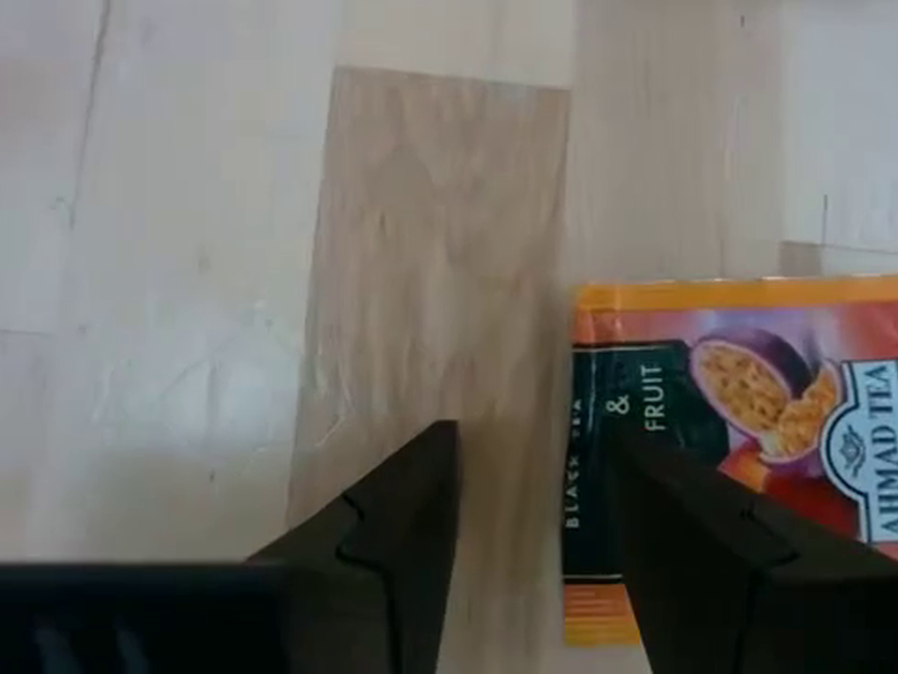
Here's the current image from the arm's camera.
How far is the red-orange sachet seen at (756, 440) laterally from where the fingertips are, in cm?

4.0 cm right, approximately.

